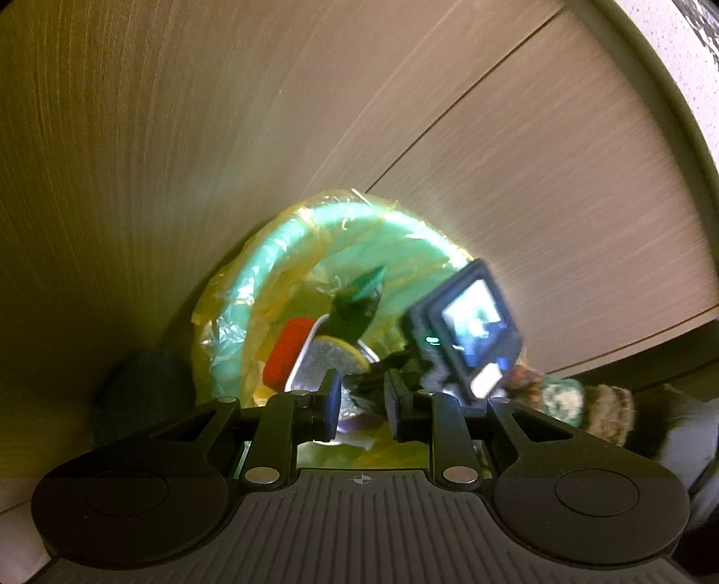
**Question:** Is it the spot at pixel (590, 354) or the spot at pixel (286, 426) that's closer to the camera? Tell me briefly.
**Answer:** Going with the spot at pixel (286, 426).

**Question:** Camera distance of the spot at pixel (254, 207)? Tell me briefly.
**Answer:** About 21.6 centimeters from the camera.

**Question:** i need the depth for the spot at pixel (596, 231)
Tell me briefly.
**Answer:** 28.1 centimeters.

